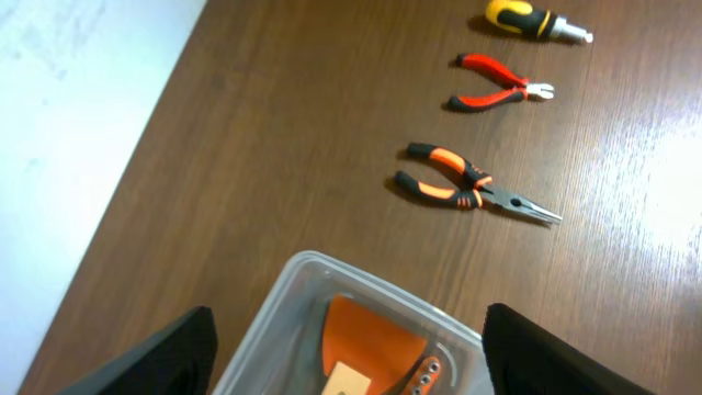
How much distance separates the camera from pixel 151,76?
17.5 inches
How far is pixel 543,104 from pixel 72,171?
20.2 inches
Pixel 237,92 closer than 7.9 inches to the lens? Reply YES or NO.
NO
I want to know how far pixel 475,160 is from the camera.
15.0 inches
